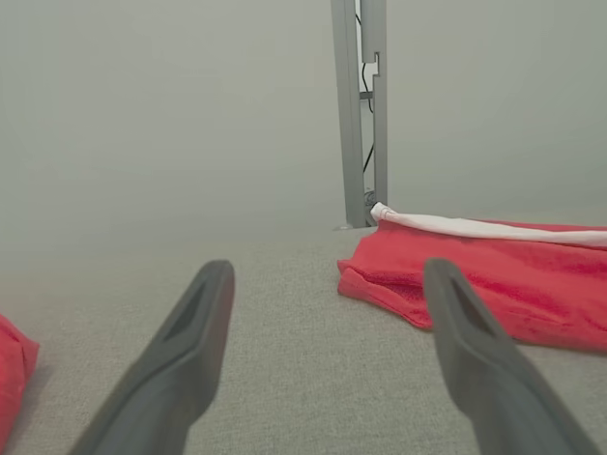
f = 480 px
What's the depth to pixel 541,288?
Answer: Pixel 541,288 appears at a camera distance of 28.9 centimetres.
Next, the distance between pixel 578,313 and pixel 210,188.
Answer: Between pixel 578,313 and pixel 210,188, the distance is 54.7 centimetres.
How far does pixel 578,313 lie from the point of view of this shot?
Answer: Pixel 578,313 lies at roughly 27.0 centimetres from the camera.
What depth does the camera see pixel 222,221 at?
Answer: In this image, the depth of pixel 222,221 is roughly 74.1 centimetres.
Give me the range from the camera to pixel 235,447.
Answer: The depth of pixel 235,447 is 24.4 centimetres.
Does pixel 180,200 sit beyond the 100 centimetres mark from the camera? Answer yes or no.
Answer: no
